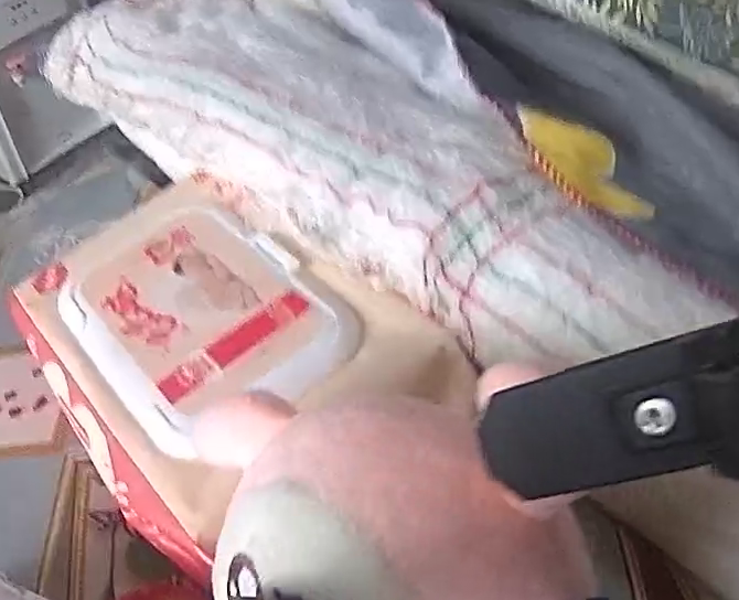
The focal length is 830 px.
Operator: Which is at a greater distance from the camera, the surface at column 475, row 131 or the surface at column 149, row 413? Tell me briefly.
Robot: The farther one is the surface at column 475, row 131.
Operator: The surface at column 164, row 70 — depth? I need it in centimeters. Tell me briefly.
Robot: About 37.2 cm.
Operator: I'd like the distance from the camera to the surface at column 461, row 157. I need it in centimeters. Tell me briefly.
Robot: Maybe 29.0 cm.
